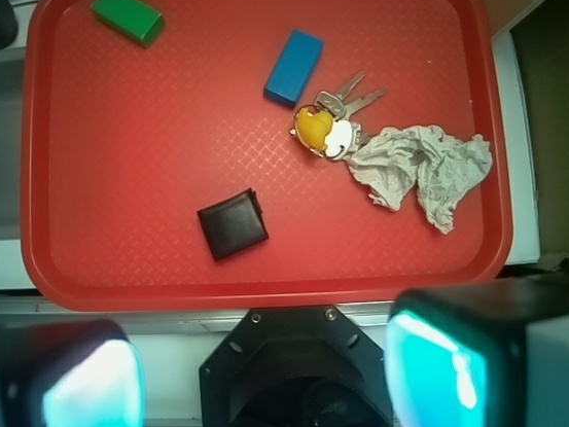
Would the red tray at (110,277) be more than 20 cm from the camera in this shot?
Yes.
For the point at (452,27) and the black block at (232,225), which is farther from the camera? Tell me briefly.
The point at (452,27) lies farther out.
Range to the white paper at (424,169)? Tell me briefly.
The camera is 27.6 cm from the white paper at (424,169).
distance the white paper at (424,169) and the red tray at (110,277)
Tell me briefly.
roughly 27.3 cm
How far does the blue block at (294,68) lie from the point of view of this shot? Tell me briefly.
Its depth is about 28.6 cm.
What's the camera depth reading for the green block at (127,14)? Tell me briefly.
The camera is 27.9 cm from the green block at (127,14).
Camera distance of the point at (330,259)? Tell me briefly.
28.5 cm, roughly.
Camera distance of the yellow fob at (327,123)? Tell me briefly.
27.3 cm.
